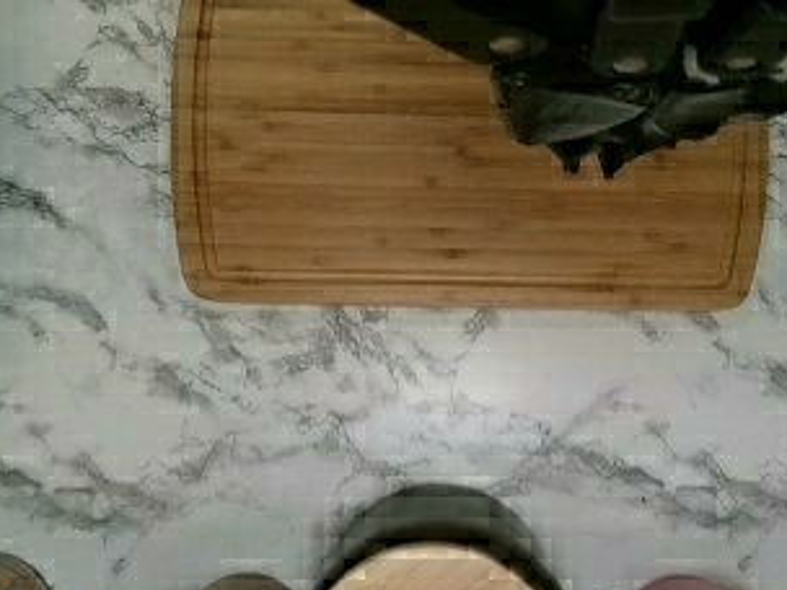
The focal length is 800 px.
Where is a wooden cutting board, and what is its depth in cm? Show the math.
Position in the image: (363, 197)
Opposite edges: (173, 149), (766, 159)
Size in pixels = sqrt((766 - 173)**2 + (159 - 149)**2) = 593 px
Actual size ~ 41.8 cm
Depth = focal length * actual size / size in pixels = 800 * 41.8 / 593 = 56.4 cm
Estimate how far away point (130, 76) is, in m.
0.585
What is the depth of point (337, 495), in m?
0.565
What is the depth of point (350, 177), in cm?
56.3
